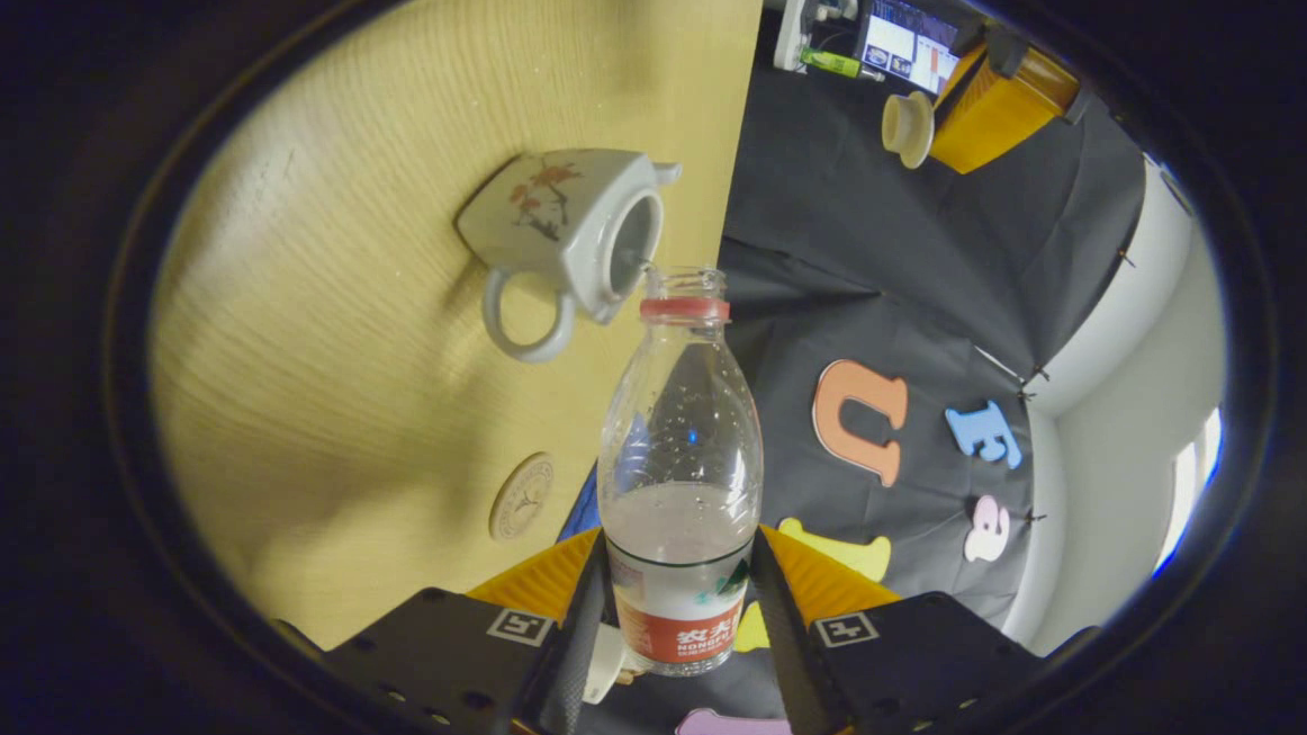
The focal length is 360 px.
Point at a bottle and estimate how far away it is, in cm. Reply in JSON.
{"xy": [681, 458], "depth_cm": 10.7}
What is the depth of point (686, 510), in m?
0.106
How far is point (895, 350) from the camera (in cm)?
89.6
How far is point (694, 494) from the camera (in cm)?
10.6
